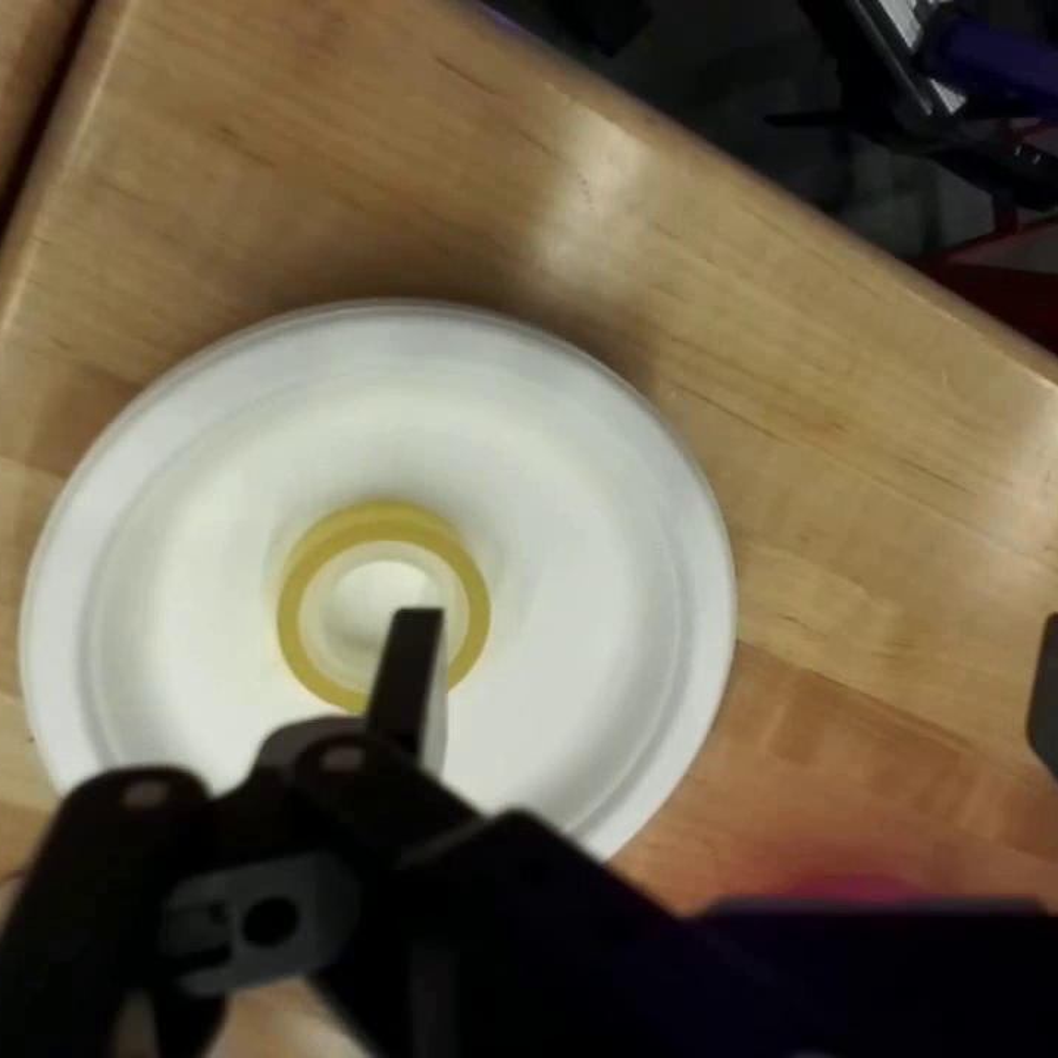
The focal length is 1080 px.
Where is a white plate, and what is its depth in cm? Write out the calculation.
Position in the image: (617, 587)
Edge pixels: (45, 525), (735, 605)
Size in the image = √((735 − 45)² + (605 − 525)²) = 695 px
True size ≈ 14.8 cm
Depth = focal length × true size / size in the image = 1080 × 14.8 / 695 = 23.0 cm
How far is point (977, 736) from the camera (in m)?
0.314
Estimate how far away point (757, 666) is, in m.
0.286
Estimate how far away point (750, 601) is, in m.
0.279
